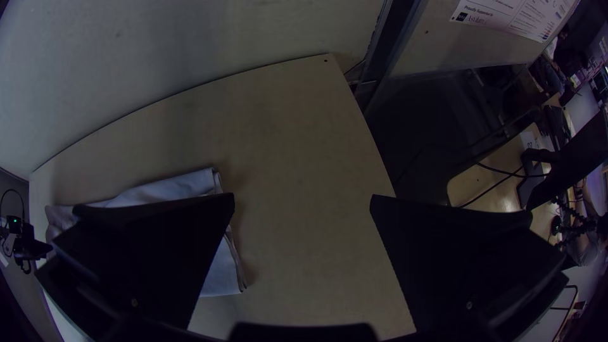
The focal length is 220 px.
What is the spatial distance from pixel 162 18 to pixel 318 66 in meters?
0.311

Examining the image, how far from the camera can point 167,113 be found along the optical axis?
379mm

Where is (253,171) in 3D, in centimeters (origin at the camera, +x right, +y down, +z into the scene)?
(-8.0, 4.4, 34.5)

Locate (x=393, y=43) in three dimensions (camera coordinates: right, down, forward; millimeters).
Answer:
(224, -250, 463)

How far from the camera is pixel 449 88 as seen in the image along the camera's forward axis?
1.422m

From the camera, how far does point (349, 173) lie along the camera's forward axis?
0.348 metres

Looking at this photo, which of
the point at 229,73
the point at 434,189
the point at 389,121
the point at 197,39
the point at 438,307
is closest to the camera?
the point at 438,307

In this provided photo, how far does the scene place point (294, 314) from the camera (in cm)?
26.4

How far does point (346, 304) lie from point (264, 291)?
131 millimetres

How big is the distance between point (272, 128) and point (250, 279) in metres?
0.255

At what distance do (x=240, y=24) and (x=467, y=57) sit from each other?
77.0cm

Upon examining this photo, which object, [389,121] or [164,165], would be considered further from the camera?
[389,121]

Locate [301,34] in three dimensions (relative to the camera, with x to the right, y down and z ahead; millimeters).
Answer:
(-3, -213, 384)

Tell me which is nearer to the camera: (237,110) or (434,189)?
(237,110)

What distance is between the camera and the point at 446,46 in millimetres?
502

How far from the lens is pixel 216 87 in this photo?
0.402 m

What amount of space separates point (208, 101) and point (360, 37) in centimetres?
35.0

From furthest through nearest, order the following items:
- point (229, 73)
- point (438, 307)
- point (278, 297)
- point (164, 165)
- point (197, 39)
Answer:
point (229, 73) > point (164, 165) > point (197, 39) > point (278, 297) > point (438, 307)

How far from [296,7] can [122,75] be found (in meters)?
0.359

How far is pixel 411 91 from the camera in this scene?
1366 mm

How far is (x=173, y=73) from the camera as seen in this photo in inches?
14.23

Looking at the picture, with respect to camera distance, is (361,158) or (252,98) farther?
(252,98)

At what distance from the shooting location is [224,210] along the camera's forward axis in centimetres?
9.5
